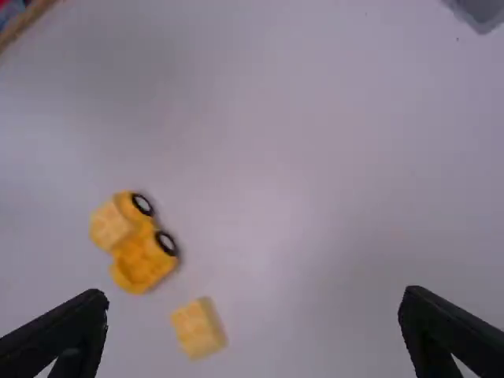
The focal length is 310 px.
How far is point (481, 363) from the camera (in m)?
0.06
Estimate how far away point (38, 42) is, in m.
0.40
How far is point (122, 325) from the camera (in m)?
0.31
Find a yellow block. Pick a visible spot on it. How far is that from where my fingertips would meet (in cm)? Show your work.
Where the fingertips would meet: at (255, 305), depth ≈ 9.5 cm
Yellow block: at (197, 324), depth ≈ 27.2 cm
Ahead = object depth − fingertip depth = 27.2 − 9.5 = 17.7 cm
Right of the fingertips ≈ -5.0 cm
Down from the fingertips ≈ 8.2 cm
Distance = √(ahead² + right² + down²) = √(17.7² + (-5.0)² + 8.2²) = 20.1 cm
